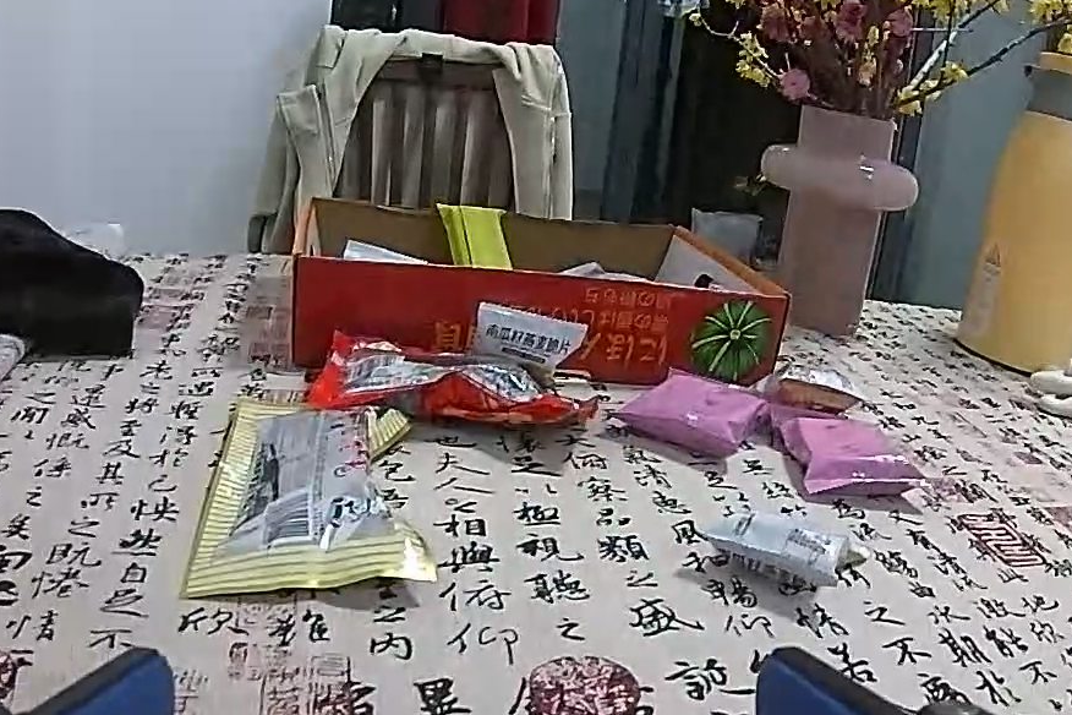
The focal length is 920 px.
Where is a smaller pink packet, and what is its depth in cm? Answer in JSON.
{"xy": [703, 416], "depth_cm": 48.7}
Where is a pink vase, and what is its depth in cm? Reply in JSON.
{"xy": [838, 173], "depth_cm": 71.4}
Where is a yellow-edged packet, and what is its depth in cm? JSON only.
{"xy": [295, 516], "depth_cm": 35.4}
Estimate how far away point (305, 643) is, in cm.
30.3
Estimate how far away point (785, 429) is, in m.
0.507
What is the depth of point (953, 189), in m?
2.394
